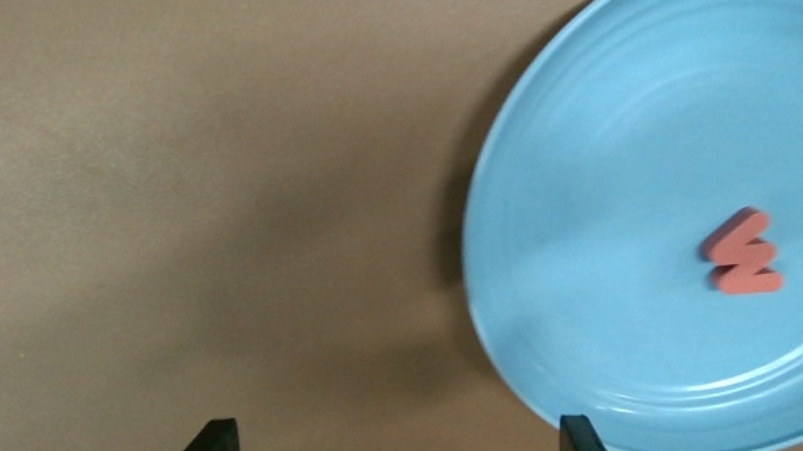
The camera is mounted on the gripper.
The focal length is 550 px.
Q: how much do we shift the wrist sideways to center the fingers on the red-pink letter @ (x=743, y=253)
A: right: 13cm
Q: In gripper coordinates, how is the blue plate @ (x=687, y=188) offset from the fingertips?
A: right: 11cm, up: 7cm, forward: 5cm
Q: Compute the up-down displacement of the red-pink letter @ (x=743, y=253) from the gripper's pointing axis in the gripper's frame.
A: up: 4cm
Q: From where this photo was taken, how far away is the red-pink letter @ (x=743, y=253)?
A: 21cm
